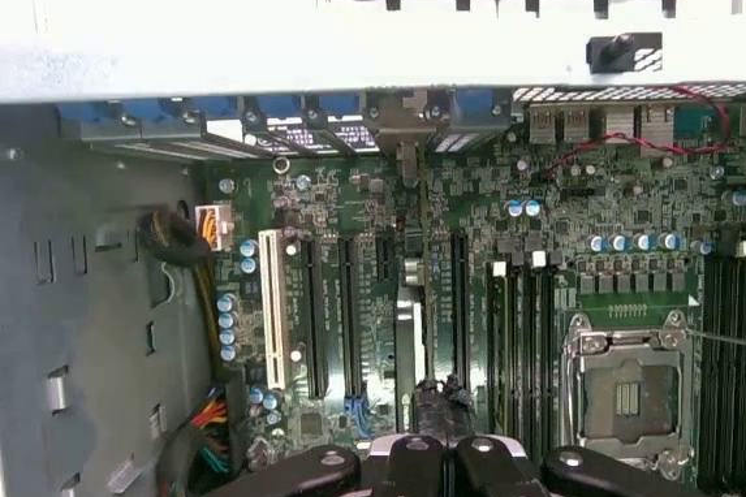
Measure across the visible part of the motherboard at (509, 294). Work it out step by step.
Actual size ≈ 27.5 cm
Edges: (219, 297), (710, 293)
Size in pixels = sqrt((710 - 219)^2 + (297 - 293)^2) = 491 px
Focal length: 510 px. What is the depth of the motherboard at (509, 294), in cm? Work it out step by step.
Distance = focal length * actual size / size in pixels = 510 * 27.5 / 491 = 28.6 cm
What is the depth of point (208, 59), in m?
0.127
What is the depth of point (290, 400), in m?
0.290
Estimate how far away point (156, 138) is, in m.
0.170
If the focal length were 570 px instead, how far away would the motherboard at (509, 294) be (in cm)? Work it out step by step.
Distance = focal length * actual size / size in pixels = 570 * 27.5 / 491 = 31.9 cm
